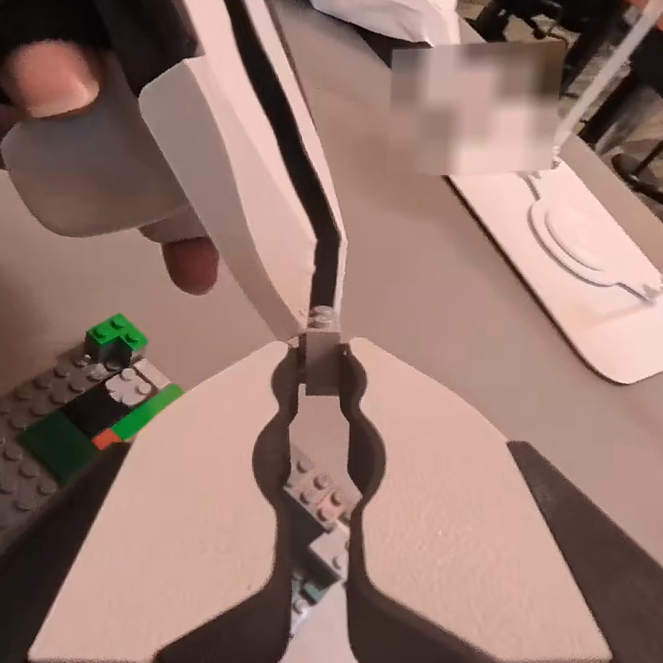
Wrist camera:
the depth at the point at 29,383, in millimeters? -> 205
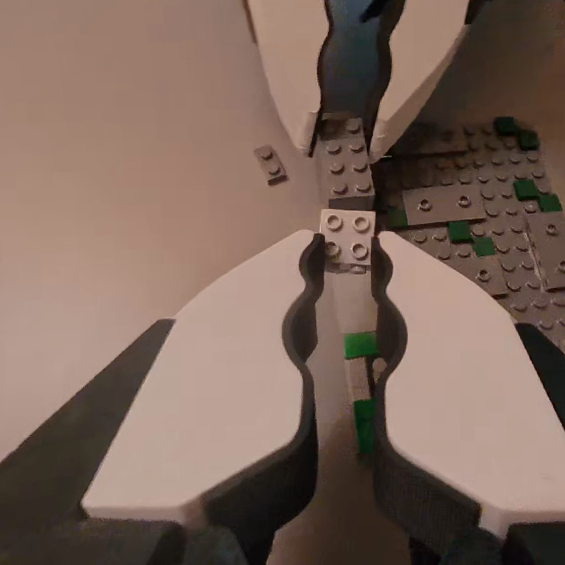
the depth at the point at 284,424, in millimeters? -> 75
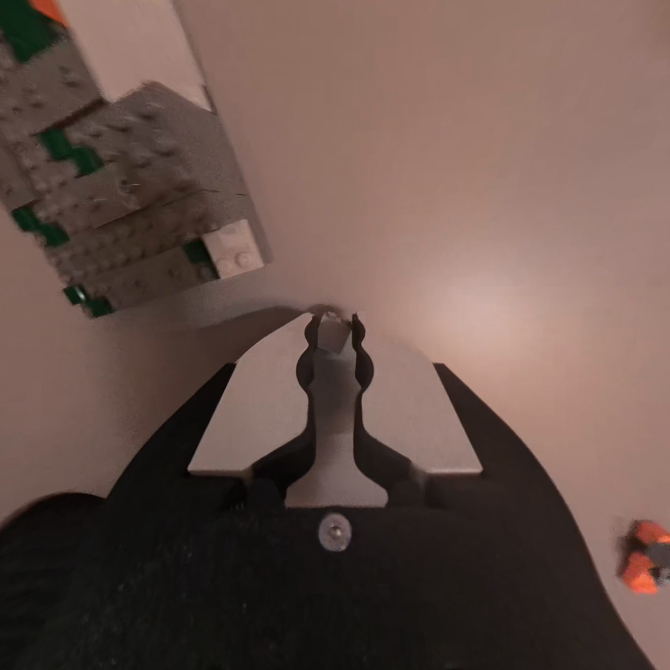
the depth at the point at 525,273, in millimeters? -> 158
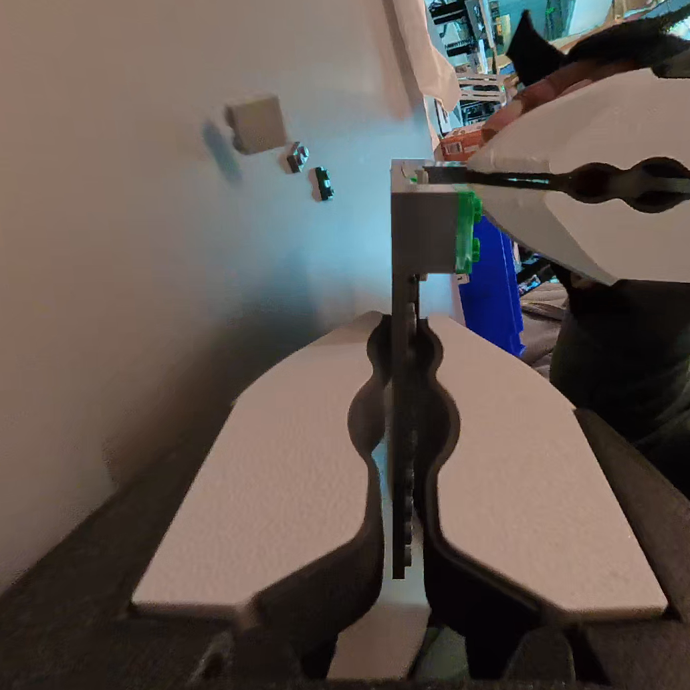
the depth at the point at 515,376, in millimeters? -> 100
